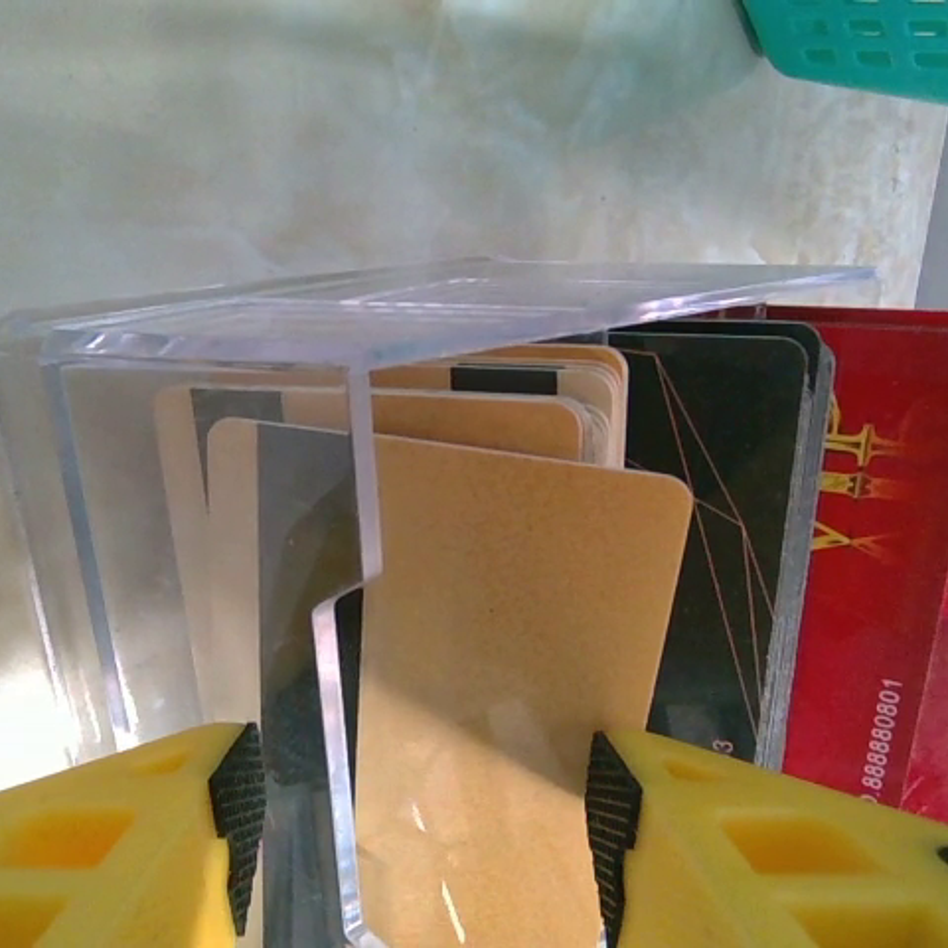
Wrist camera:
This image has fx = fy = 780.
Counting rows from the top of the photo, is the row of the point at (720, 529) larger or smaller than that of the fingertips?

smaller

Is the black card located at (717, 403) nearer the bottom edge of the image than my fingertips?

no

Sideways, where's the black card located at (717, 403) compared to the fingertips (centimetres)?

right by 3.5 cm

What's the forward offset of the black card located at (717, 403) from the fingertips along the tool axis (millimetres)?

20 mm

